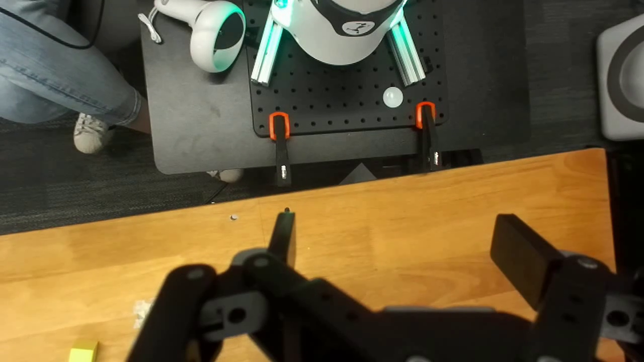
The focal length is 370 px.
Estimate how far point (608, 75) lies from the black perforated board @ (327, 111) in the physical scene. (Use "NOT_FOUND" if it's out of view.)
around 135.1 centimetres
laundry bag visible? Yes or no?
no
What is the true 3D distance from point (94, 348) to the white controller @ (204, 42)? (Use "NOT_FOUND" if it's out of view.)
around 44.6 centimetres
